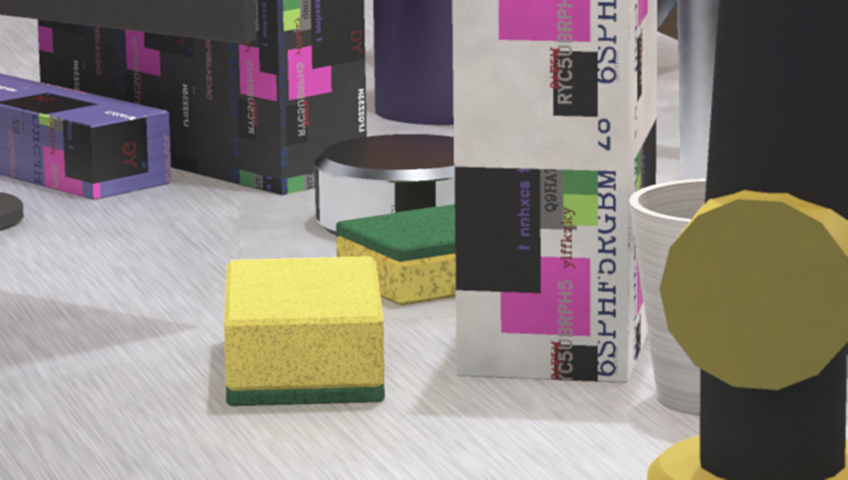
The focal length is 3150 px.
[request] From where the camera is, is pixel [169, 102] the more distant one compared to the sponge at pixel [303, 332]?
Options: No | Yes
[reply] Yes
[request] How far off is pixel [210, 297] from whoever took this picture?
Options: 4 feet | 9 feet
[reply] 4 feet
[request] Compute the depth of pixel [373, 470] in camera coordinates.
Options: 4 feet | 2 feet
[reply] 4 feet
[request] How much distance lies between pixel [210, 297] and pixel [119, 64], point to point? Round it.
[reply] 1 foot
[request] Work out how far pixel [328, 19] is from the camera's viewpoint.
Options: 5 feet | 10 feet
[reply] 5 feet
[request] Relative to the camera, is pixel [119, 64] nearer than pixel [46, 362]?
Options: No | Yes
[reply] No
[request] What's the range from the camera to pixel [700, 267]?
Options: 3 feet | 6 feet
[reply] 3 feet
